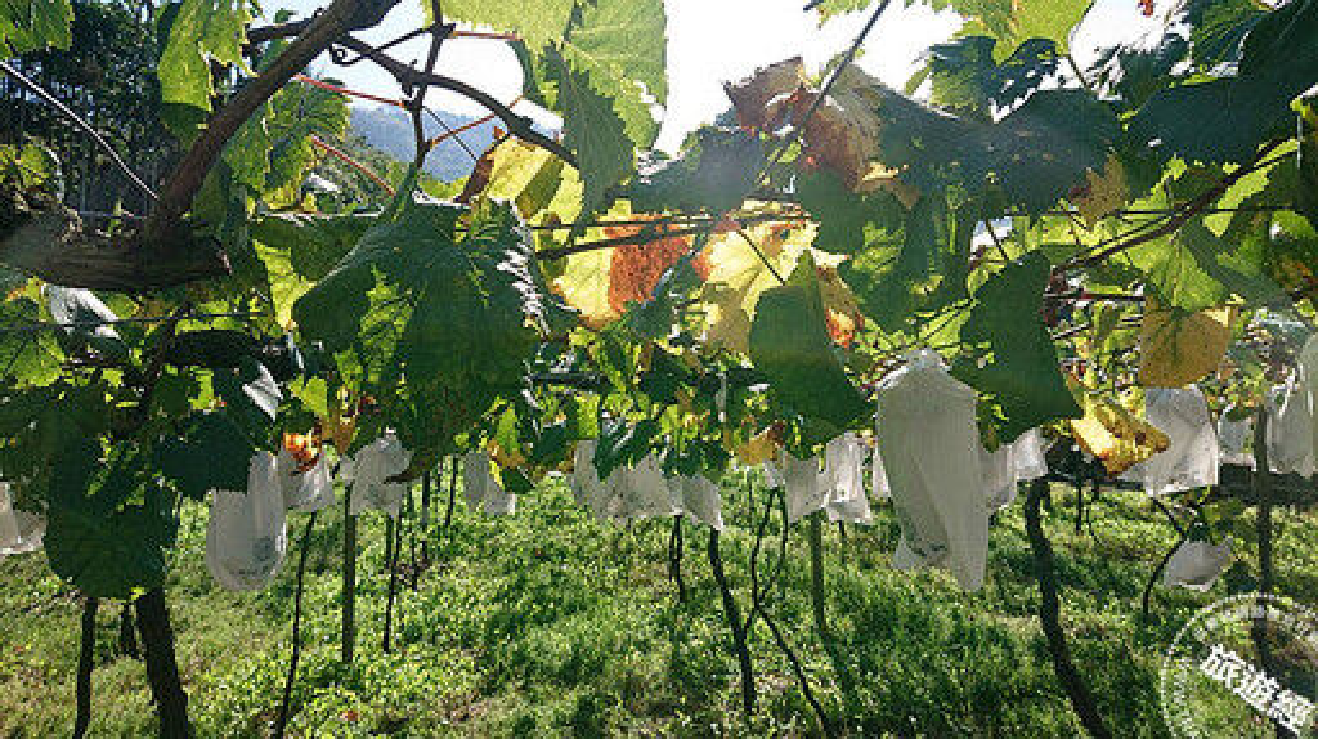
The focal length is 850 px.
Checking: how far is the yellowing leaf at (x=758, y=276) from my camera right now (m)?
approx. 0.939 meters
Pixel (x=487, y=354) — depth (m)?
approx. 0.558 meters
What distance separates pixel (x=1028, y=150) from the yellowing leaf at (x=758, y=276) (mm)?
approx. 372 millimeters
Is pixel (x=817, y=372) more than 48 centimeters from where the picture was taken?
yep
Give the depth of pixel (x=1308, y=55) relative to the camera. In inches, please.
approx. 22.2 inches
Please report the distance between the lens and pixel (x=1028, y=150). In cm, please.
approx. 60.5 centimeters
